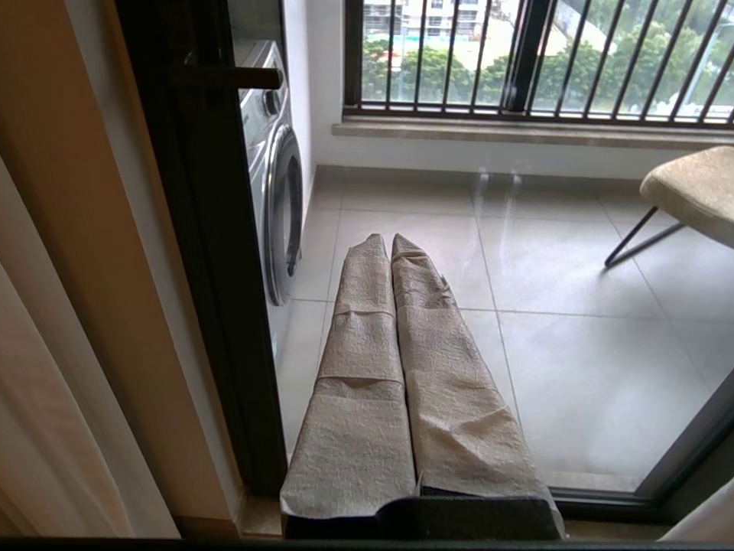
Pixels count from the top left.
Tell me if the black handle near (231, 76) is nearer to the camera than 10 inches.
no
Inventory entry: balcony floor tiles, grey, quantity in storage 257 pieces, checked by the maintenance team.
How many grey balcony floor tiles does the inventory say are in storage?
257 pieces
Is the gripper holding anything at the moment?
No, it looks empty.
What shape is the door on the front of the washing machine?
The washing machine's door is round.
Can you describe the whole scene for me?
The view looks through a dark-framed door onto a balcony with light grey floor tiles, with two wrapped gripper fingers in the foreground. A front-loading washing machine stands on the left, and part of a beige seat with thin dark legs is on the right. Beyond the dark railing there are green trees and a building.
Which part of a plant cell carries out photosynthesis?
The chloroplast
